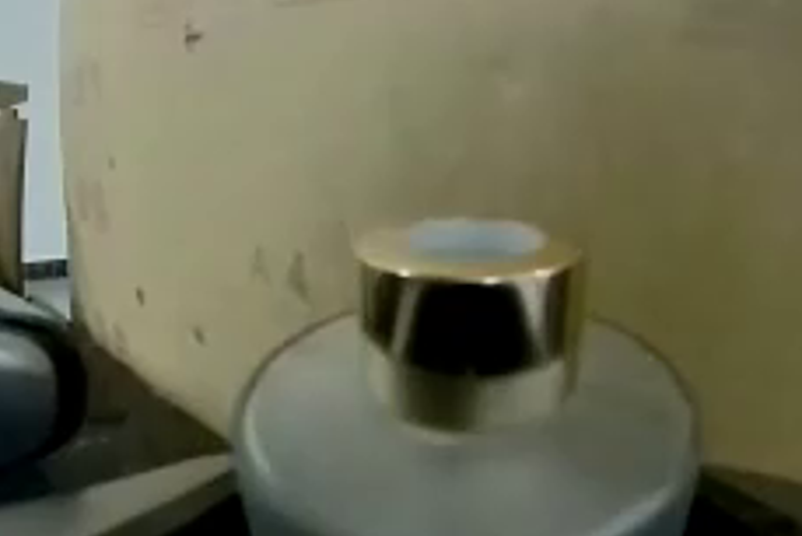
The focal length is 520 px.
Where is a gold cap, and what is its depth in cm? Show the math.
Location: (471, 310)
Endpoints: (362, 324), (579, 324)
Apparent span = 579 − 362 = 217 px
Physical span ≈ 2.6 cm
Distance = focal length × physical span / apparent span = 520 × 2.6 / 217 = 6.2 cm
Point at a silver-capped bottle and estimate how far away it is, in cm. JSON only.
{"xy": [516, 422], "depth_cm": 5.9}
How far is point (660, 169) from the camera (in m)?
0.13
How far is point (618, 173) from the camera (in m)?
0.13
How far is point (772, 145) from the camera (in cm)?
11.3
